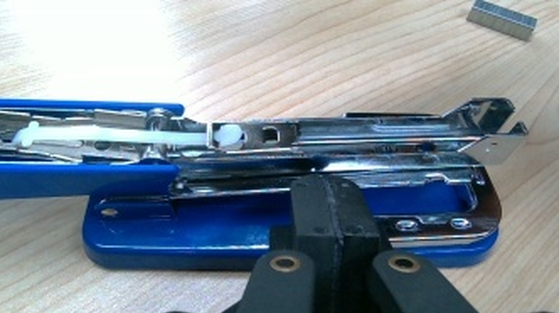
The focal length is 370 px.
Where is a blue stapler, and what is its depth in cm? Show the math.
Location: (184, 180)
Edges: (226, 268), (227, 122)
Apparent size = √((227 − 226)² + (268 − 122)²) = 146 px
Real size ≈ 4.3 cm
Distance = focal length × real size ÷ apparent size = 370 × 4.3 ÷ 146 = 10.9 cm
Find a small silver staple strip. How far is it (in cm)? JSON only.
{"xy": [490, 15], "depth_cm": 20.8}
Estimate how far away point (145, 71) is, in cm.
16.3
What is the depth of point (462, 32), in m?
0.208
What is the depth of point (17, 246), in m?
0.112
